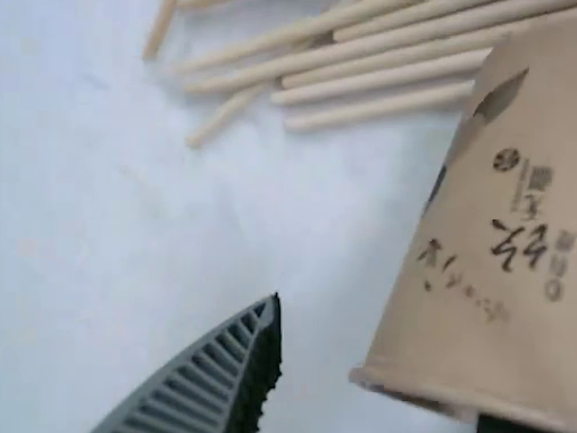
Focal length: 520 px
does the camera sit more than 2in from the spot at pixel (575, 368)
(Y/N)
Y

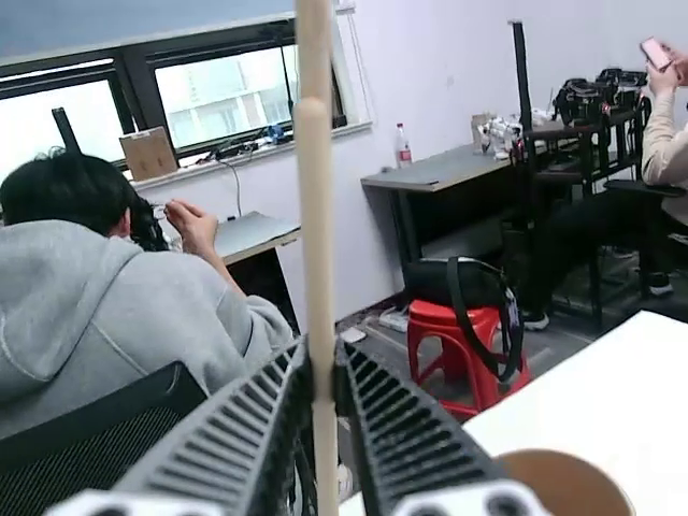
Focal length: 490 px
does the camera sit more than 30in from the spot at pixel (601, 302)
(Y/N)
Y

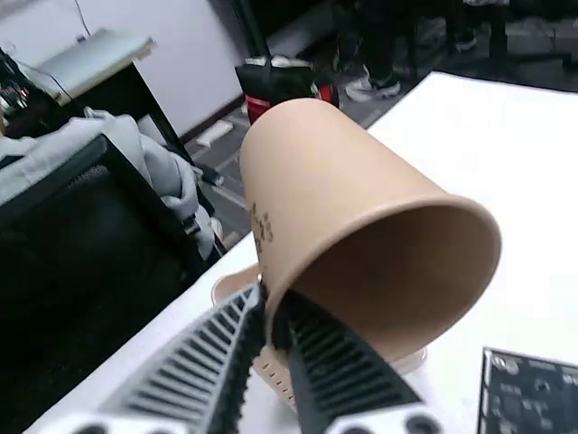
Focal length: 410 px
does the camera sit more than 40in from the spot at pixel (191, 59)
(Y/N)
Y

